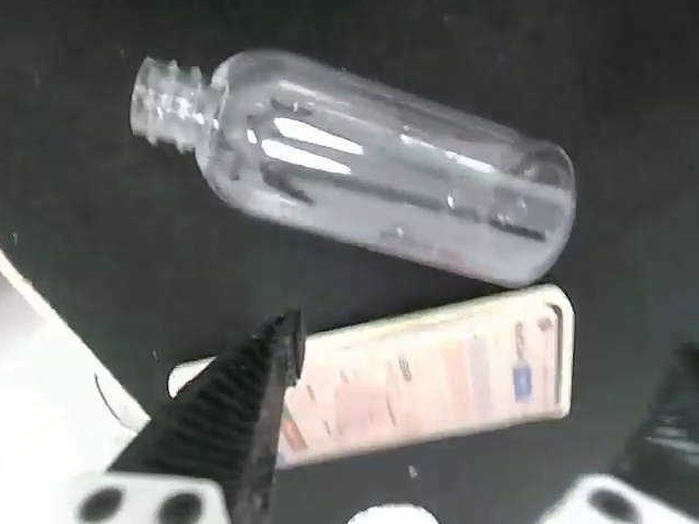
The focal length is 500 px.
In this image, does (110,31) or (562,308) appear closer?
(110,31)

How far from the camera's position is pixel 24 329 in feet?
0.61

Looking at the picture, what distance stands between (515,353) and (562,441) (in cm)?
9.9

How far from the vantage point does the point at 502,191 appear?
0.522 ft

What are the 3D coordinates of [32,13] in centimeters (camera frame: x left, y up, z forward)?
(7.9, 6.2, 12.3)

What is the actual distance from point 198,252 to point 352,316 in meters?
0.06

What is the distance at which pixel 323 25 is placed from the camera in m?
0.13

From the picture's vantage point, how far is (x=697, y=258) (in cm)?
19.7

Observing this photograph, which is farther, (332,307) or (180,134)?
(332,307)

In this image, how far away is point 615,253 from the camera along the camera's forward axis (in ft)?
0.63

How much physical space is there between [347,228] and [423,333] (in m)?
0.06

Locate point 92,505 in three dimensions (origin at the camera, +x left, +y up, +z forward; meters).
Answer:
(0.037, -0.035, 0.072)

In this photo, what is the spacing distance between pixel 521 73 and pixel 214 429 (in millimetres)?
124

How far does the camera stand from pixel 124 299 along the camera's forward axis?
18.4cm

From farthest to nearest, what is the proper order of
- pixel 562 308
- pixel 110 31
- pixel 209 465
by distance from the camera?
pixel 562 308
pixel 110 31
pixel 209 465

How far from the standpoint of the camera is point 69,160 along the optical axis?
14.8cm

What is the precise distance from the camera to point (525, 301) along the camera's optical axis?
0.19 metres

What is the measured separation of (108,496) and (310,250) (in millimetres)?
114

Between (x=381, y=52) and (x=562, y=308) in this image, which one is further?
(x=562, y=308)

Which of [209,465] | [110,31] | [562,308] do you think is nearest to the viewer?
[209,465]

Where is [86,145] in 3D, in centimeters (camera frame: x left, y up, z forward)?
(7.7, 3.4, 14.6)

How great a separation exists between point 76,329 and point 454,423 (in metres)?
0.17

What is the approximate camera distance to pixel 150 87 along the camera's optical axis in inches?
5.36
